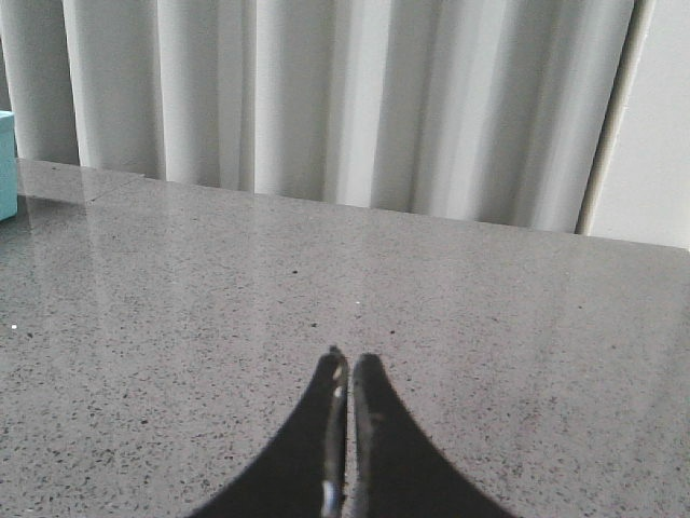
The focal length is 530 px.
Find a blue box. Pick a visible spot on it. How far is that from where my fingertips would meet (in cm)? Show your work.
Where the fingertips would meet: pixel (352, 391), depth ≈ 11.7 cm
Blue box: pixel (8, 164), depth ≈ 51.4 cm
Ahead = object depth − fingertip depth = 51.4 − 11.7 = 39.7 cm
Right of the fingertips ≈ -33.0 cm
Down from the fingertips ≈ -11.2 cm
Straight-line distance = √(ahead² + right² + down²) = √(39.7² + (-33.0)² + (-11.2)²) = 52.8 cm
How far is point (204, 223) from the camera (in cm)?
57.1
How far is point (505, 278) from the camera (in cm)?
50.2
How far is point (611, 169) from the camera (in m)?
0.604
